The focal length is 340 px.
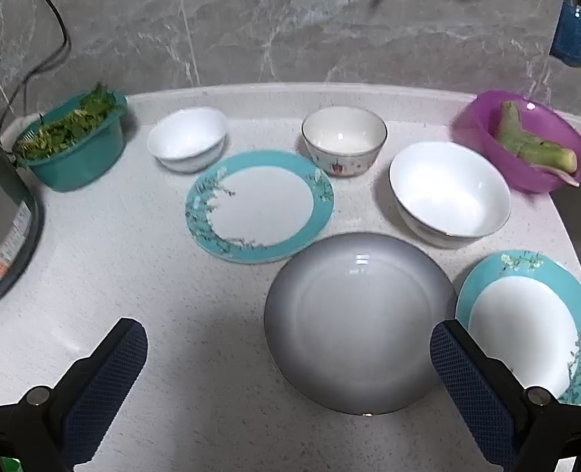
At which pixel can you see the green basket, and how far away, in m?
(76,141), 0.427 m

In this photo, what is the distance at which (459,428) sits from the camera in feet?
0.821

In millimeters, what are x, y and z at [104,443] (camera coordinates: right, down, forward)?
(-176, 199, 250)

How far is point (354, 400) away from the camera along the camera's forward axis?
0.271 meters

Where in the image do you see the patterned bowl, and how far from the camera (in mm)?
(344, 141), 472 mm

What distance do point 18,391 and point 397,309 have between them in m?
0.431

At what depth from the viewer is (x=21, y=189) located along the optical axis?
36.6 cm

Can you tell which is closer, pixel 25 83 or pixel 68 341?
pixel 68 341

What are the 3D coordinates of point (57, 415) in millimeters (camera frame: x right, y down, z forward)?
(-52, 41, 57)

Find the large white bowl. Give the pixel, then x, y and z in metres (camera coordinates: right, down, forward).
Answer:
[449,195], at (0.209, -0.052, 0.418)

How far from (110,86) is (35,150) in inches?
6.67

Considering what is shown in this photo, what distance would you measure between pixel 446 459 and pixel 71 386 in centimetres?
30.1

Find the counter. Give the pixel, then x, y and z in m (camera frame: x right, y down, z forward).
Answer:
(166, 290), at (-0.134, 0.059, 0.353)

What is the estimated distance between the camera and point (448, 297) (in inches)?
12.66

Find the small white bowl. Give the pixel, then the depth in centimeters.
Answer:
(187, 139), 48.1 centimeters

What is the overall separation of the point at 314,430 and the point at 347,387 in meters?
0.048

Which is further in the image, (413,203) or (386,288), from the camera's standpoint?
(413,203)

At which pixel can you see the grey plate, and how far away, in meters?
(357,326), 0.319 meters

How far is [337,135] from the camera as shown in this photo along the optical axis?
469 millimetres

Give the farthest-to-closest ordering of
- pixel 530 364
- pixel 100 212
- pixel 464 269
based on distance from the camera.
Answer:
pixel 100 212, pixel 464 269, pixel 530 364

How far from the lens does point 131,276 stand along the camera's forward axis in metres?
0.364

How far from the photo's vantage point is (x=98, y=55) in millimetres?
442

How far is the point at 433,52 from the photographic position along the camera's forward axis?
42.5 centimetres
